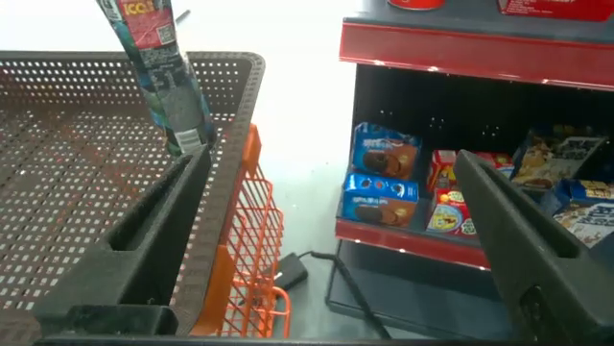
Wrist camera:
depth to pixel (400, 210) = 59.5 centimeters
pixel (427, 218)–pixel (484, 15) distance = 39.5 centimeters
depth at pixel (20, 197) = 35.8 centimeters
